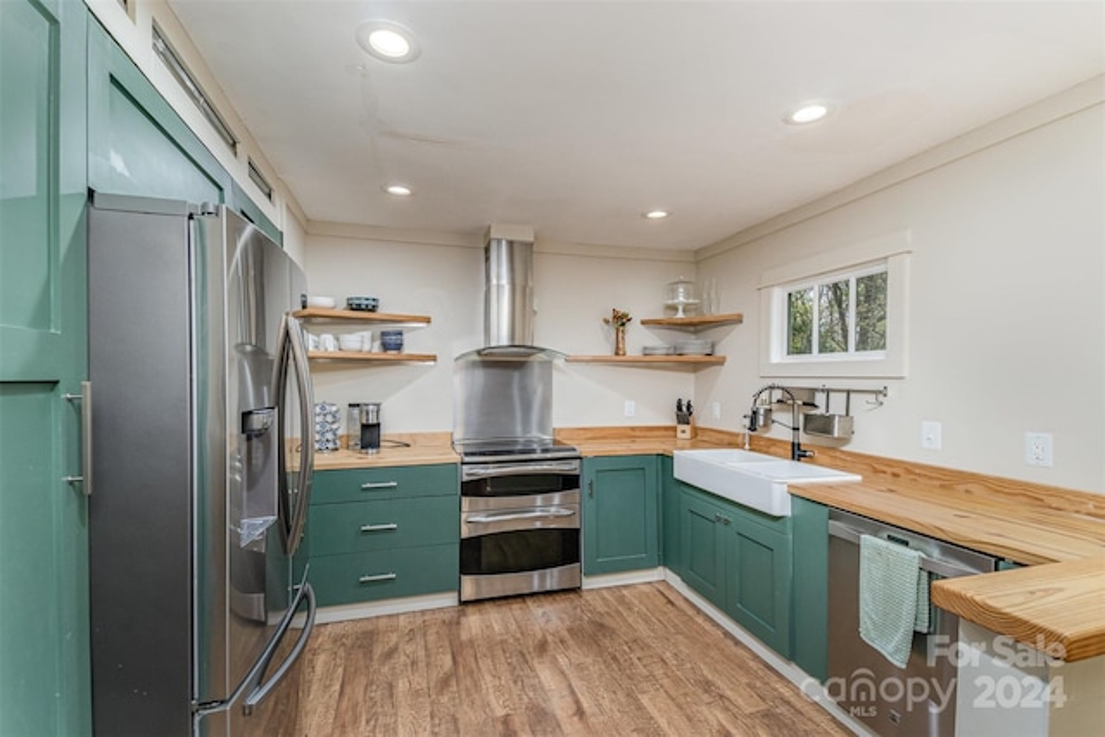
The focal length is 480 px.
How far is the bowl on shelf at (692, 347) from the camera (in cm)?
366.2
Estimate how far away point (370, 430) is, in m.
2.96
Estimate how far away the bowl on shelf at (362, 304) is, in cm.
304.9
